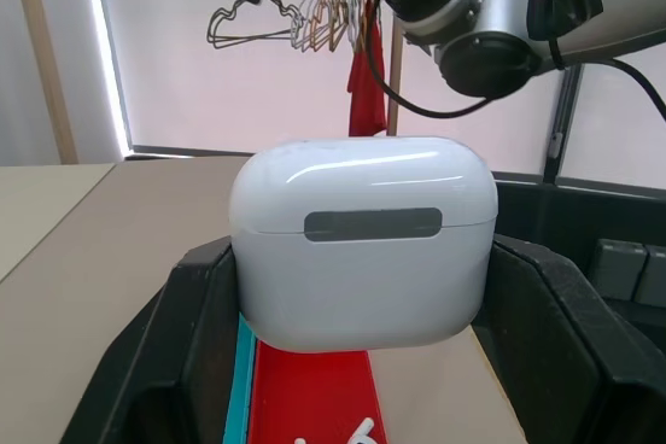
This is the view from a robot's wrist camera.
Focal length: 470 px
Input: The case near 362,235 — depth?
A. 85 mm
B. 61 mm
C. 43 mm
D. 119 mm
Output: A
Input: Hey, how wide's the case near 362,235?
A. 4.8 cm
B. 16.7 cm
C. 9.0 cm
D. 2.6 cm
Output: A
